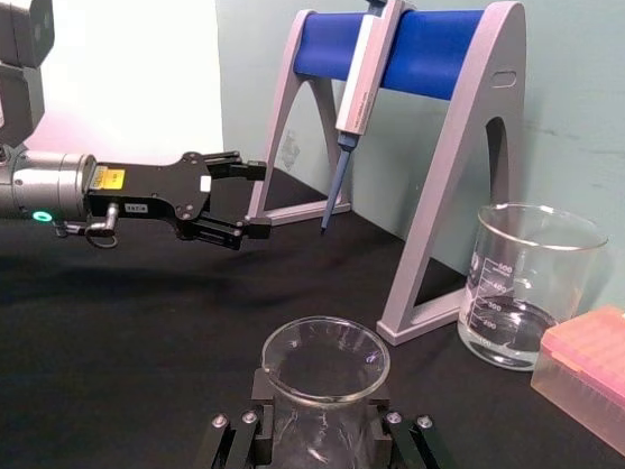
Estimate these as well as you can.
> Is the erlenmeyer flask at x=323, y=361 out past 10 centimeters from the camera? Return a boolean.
true
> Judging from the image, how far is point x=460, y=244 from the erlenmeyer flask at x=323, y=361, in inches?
roughly 15.5 inches
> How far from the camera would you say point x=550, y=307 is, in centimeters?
roughly 34.4 centimeters
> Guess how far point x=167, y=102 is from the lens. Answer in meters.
roughly 1.028 meters
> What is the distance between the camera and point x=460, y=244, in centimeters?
roughly 51.5 centimeters
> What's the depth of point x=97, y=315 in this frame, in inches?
roughly 16.1 inches
